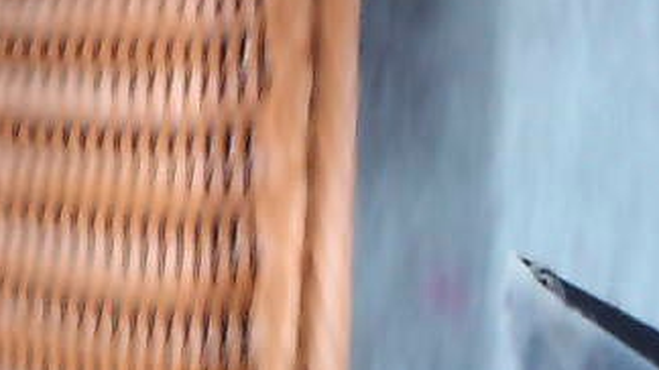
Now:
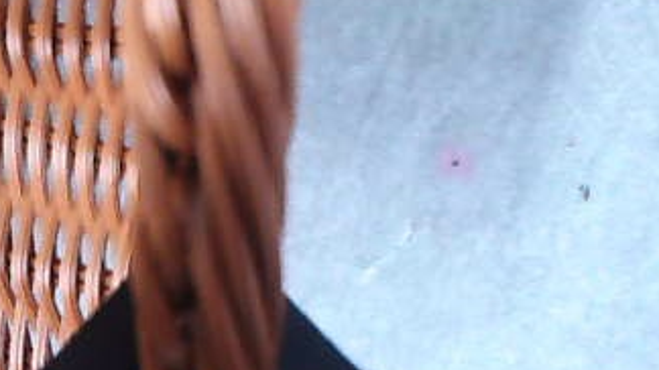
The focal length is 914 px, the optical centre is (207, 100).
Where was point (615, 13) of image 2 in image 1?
[591, 78]
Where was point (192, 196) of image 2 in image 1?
moved
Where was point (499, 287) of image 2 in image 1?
out of view
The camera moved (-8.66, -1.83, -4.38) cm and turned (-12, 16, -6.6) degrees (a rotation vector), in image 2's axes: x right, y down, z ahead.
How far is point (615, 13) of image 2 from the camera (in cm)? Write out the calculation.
In image 1: (591, 78)
Lens distortion: small
Without the rotation = (591, 78) rotated by (12, -16, 6.6) degrees = (331, -81)
Shift in x = 331 - 615 = -284 px
Pixels from centre = 331 - 207 = 124 px
Depth = (focal length * move right - pixels from centre * move ahead) / shift = (914 * (-8.66) - 124 * (-4.38)) / (-284) = (-7915.24 - (-543.12)) / (-284) = -7372.12 / (-284) = 26.0 cm
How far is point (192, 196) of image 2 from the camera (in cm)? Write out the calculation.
In image 1: it moved, so can't triangulate
Depth by eye ~ 8.5 cm
